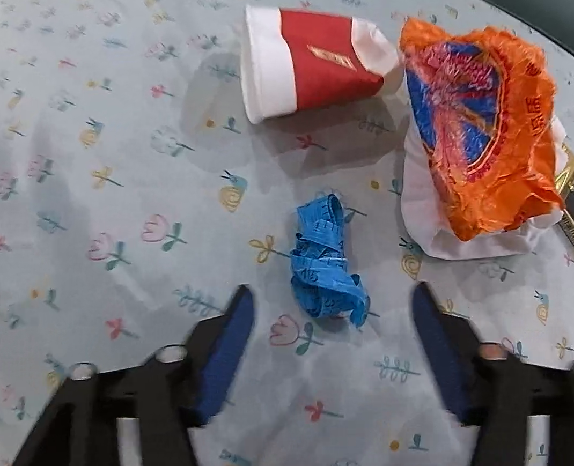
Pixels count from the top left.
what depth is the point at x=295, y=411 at around 0.130 metres
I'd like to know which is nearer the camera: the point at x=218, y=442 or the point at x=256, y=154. the point at x=218, y=442
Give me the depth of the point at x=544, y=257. around 0.161 metres
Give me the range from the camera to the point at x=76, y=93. around 0.170 metres
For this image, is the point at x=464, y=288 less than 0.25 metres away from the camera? yep
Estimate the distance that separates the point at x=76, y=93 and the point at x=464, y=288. around 0.260 metres
